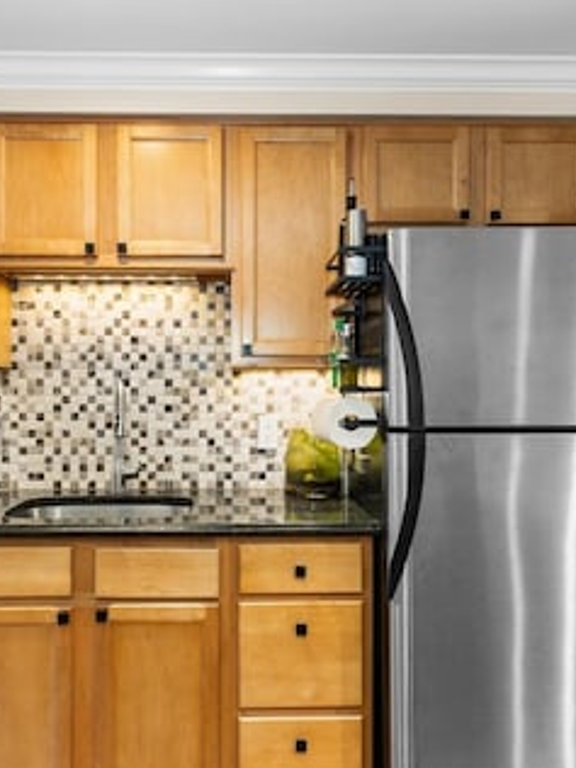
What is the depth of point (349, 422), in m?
2.549
